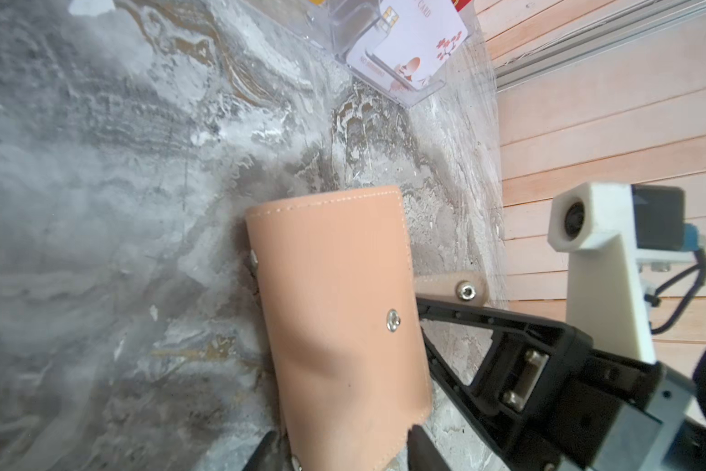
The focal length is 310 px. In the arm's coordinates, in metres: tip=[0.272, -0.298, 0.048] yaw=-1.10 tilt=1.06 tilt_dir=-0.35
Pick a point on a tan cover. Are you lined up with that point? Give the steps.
Tan cover: pixel (329, 244)
Where the gripper would land if lowered vertically: (295, 433)
Gap right in the picture ≈ 0.001 m
Gap up in the picture ≈ 0.061 m
Picture right, in the arm's axes = (cos(yaw), sin(yaw)) = (cos(-1.10), sin(-1.10)) = (0.454, -0.891)
Picture up, in the arm's axes = (-sin(yaw), cos(yaw)) = (0.891, 0.454)
Move = gap right · picture right + gap up · picture up = 0.001 · (0.454, -0.891) + 0.061 · (0.891, 0.454) = (0.055, 0.027) m
New position = tip + move = (0.272, -0.298) + (0.055, 0.027) = (0.327, -0.271) m
Length of the move = √(0.055² + 0.027²) = 0.061 m
Lined up (within 0.02 m)? 0.061 ≥ 0.02, so no
